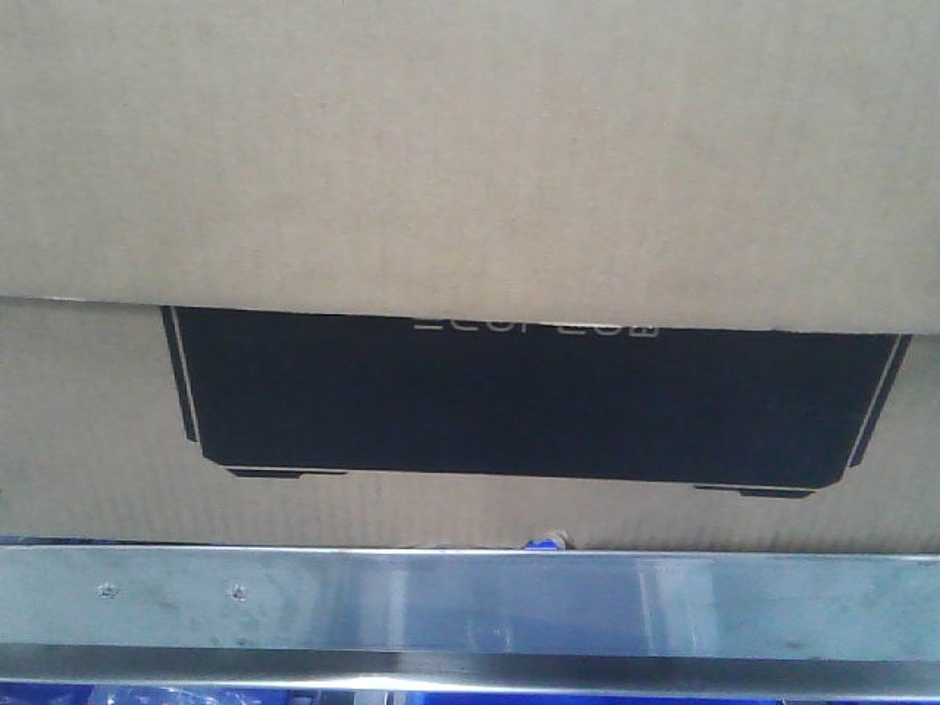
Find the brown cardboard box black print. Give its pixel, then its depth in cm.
(229, 315), 24.5 cm
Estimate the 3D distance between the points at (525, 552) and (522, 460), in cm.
4.7
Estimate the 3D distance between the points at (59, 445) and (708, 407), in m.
0.24
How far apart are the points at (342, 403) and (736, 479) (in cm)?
15.3
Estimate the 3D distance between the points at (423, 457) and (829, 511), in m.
0.16
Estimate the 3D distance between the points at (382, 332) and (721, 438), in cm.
13.2
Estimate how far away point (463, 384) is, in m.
0.26
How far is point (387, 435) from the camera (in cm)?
27.1
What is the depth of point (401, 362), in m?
0.26
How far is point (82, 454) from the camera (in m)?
0.28
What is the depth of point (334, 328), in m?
0.25
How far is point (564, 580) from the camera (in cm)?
30.4
